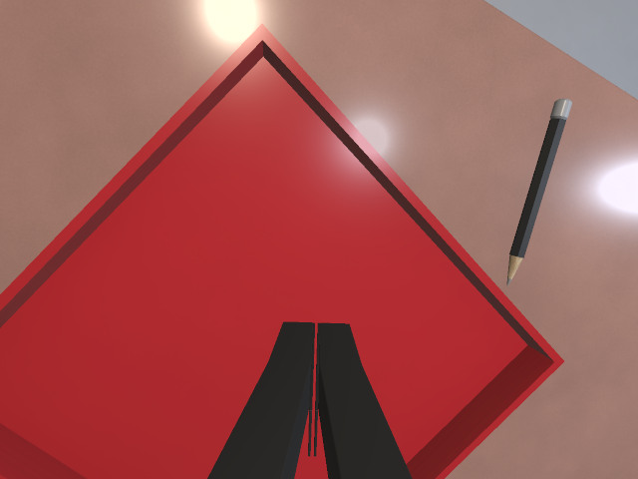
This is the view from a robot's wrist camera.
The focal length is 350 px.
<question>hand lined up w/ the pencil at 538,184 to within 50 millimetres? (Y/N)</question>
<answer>N</answer>
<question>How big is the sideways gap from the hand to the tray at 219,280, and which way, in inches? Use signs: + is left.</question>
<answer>+1.7</answer>
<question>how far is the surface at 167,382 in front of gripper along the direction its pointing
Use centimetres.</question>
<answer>3.1</answer>
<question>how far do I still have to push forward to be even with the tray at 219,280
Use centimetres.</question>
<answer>4.3</answer>
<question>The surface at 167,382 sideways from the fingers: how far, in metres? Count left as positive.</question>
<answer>+0.068</answer>
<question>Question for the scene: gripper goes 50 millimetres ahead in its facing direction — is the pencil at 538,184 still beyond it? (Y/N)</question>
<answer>Y</answer>
